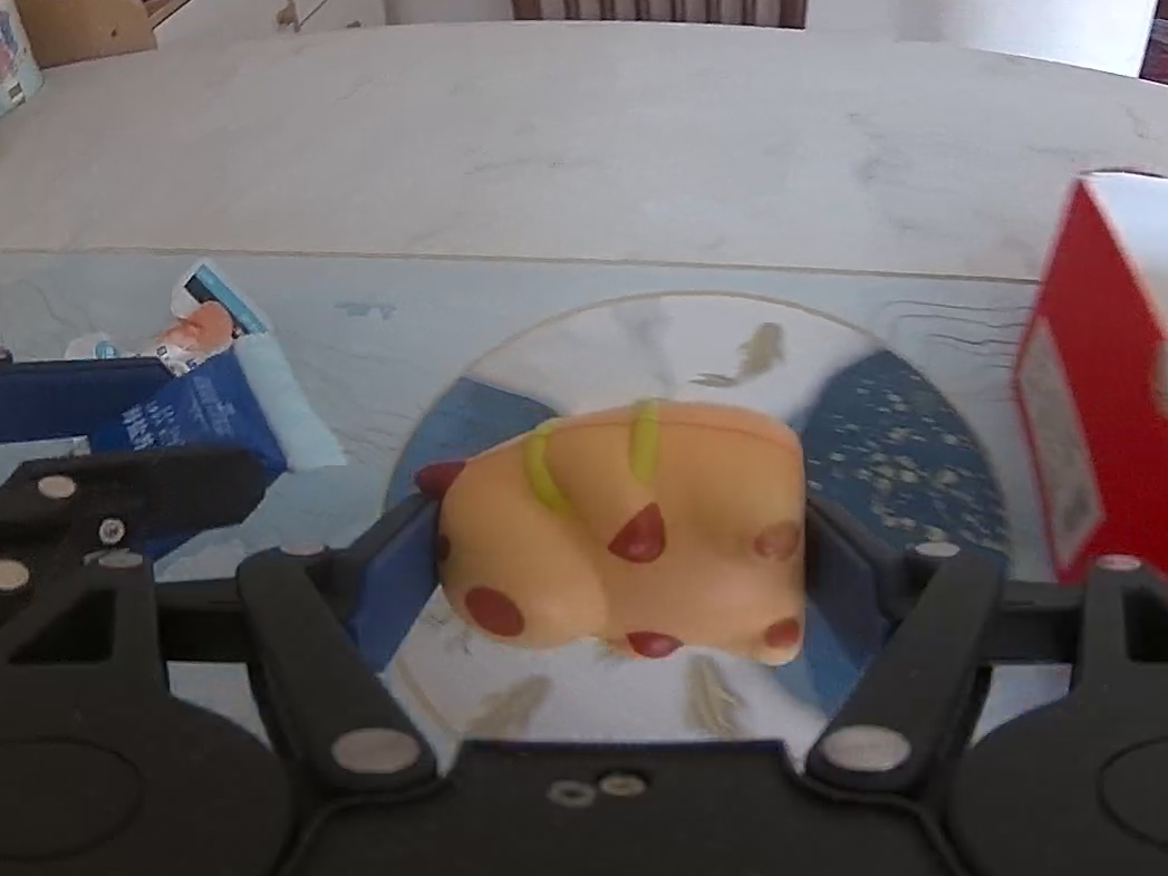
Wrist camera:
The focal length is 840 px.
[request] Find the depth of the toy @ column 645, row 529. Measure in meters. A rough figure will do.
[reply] I'd estimate 0.12 meters.
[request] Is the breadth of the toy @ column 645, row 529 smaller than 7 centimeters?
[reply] Yes.
